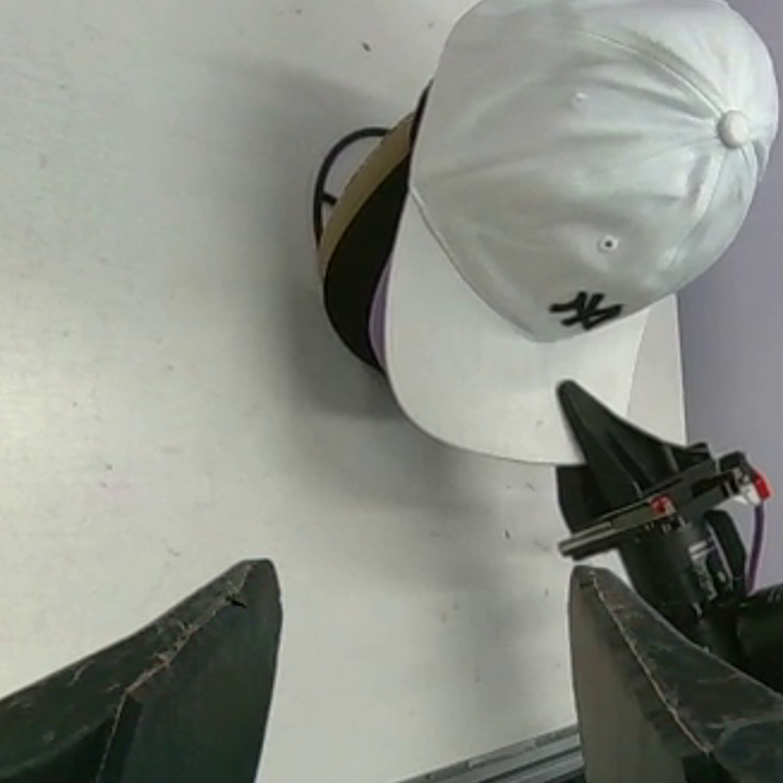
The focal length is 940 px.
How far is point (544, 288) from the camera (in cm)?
48.6
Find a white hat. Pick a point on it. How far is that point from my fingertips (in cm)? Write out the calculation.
Where the fingertips would meet: pixel (422, 586), depth ≈ 14.9 cm
White hat: pixel (599, 123), depth ≈ 42.3 cm
Ahead = object depth − fingertip depth = 42.3 − 14.9 = 27.4 cm
Right of the fingertips ≈ 7.0 cm
Down from the fingertips ≈ -17.8 cm
Straight-line distance = √(ahead² + right² + down²) = √(27.4² + 7.0² + (-17.8)²) = 33.4 cm
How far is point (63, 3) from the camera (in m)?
0.467
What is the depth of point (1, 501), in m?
0.432
